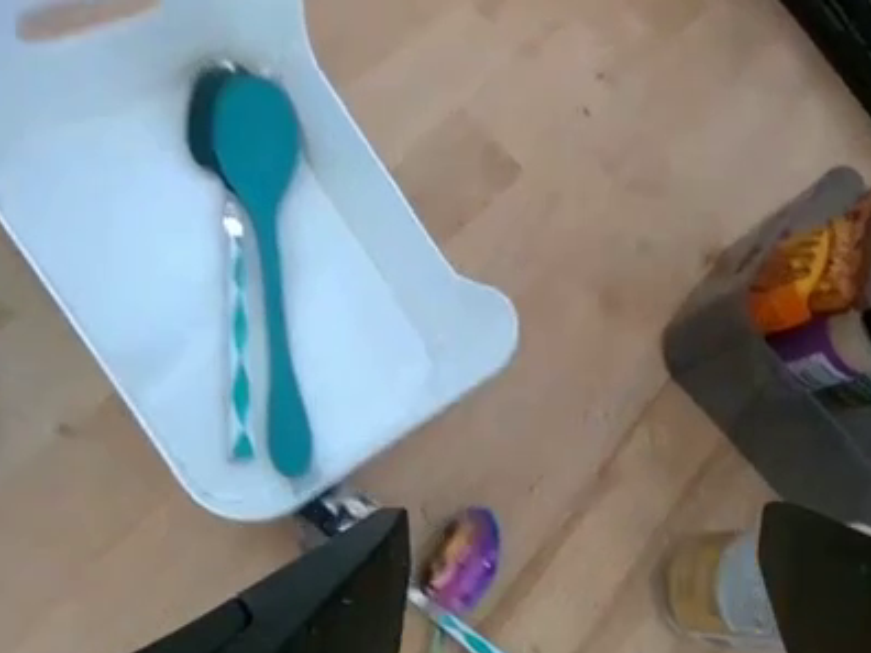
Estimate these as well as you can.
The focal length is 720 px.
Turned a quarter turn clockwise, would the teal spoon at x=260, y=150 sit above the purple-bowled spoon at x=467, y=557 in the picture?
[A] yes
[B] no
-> A
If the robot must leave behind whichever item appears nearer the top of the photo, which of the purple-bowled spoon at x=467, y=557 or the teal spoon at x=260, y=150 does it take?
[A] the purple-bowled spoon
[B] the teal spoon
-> A
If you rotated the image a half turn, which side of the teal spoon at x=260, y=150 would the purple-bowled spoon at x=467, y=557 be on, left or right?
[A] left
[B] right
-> A
